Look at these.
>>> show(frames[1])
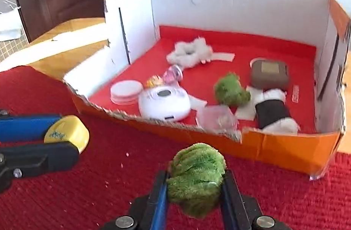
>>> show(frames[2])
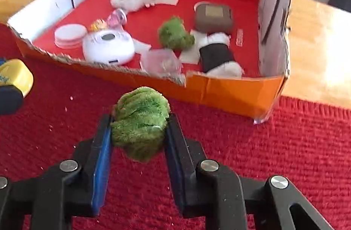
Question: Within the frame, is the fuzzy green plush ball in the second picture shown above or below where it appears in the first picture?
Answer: Above

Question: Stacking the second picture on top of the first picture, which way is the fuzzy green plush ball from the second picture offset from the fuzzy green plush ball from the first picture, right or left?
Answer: Left

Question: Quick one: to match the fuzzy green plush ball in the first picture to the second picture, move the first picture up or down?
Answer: Up

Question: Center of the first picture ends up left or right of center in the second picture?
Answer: Left

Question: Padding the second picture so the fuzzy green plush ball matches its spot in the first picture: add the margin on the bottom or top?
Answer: Top

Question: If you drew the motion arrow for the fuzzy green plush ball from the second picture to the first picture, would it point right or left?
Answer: Right

